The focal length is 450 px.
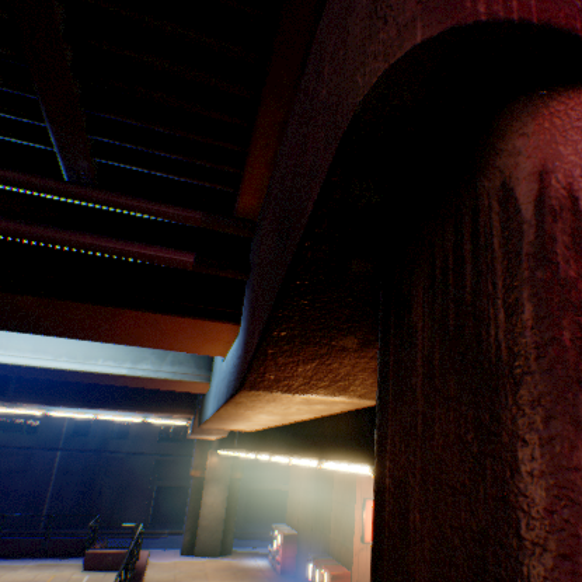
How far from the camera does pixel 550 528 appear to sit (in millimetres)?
1202

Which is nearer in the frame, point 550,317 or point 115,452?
point 550,317

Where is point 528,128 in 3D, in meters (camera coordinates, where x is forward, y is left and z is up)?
(1.67, -0.93, 0.63)

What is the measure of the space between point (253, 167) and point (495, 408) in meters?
3.78

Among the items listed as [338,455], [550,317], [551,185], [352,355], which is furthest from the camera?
[338,455]

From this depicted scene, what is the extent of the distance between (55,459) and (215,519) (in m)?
16.5

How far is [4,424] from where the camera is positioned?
126 feet

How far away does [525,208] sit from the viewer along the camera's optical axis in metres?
1.57

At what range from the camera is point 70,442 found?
38677 millimetres

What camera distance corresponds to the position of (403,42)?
169 cm

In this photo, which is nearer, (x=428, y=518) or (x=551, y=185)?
(x=551, y=185)

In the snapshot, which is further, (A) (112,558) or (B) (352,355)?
(A) (112,558)

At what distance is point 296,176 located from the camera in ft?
10.0

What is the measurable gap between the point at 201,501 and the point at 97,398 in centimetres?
1256

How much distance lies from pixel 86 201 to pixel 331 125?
12.2 feet

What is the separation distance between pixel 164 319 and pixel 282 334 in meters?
2.39

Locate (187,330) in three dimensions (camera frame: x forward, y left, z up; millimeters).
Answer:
(5823, 1248, -510)

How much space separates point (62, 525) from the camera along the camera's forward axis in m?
37.5

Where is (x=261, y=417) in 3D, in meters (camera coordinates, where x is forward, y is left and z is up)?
(7.65, 0.45, -2.16)

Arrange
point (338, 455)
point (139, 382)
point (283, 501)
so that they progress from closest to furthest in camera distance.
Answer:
1. point (338, 455)
2. point (139, 382)
3. point (283, 501)

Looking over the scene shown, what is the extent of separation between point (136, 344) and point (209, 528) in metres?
25.5

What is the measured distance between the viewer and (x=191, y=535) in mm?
28098

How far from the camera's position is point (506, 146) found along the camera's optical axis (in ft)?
5.58
